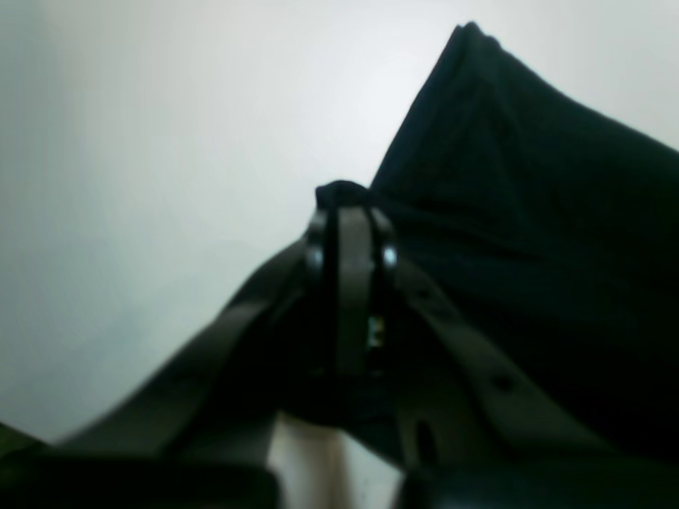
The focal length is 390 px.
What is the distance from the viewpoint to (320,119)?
0.597ft

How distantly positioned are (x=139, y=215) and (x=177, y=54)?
3.22 inches

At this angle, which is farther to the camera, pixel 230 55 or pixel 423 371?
pixel 230 55

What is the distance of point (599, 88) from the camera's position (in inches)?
7.01

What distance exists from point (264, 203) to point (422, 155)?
0.08m

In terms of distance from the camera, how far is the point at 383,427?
0.17 metres

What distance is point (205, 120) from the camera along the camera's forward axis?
0.18 meters

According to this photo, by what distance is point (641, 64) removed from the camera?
7.02 inches

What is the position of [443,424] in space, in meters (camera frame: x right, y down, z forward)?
(0.020, 0.032, 0.073)

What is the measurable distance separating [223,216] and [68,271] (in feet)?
0.25

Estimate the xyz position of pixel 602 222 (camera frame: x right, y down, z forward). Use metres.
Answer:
(0.119, -0.015, 0.173)

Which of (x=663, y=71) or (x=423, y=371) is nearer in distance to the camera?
(x=423, y=371)

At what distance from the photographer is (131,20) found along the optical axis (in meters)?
0.19

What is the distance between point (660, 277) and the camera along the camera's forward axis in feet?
0.56

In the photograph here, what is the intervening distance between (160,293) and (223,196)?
5.3 centimetres

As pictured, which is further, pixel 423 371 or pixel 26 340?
pixel 26 340

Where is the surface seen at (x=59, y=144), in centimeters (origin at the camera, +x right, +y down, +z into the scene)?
(-13.6, -5.3, 18.6)

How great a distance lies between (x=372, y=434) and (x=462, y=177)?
0.12m

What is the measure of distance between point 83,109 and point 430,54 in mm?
170

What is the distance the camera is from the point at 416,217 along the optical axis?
16.6 centimetres

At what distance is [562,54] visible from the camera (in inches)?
7.10
